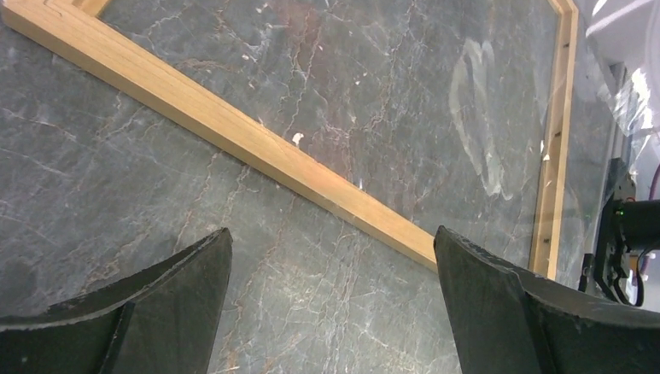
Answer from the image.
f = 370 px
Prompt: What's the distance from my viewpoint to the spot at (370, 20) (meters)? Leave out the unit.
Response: 0.263

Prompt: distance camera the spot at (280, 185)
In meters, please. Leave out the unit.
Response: 0.203

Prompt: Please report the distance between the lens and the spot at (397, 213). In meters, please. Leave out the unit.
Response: 0.251

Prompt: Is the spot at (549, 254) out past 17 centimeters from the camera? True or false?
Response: true

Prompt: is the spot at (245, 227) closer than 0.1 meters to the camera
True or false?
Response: false

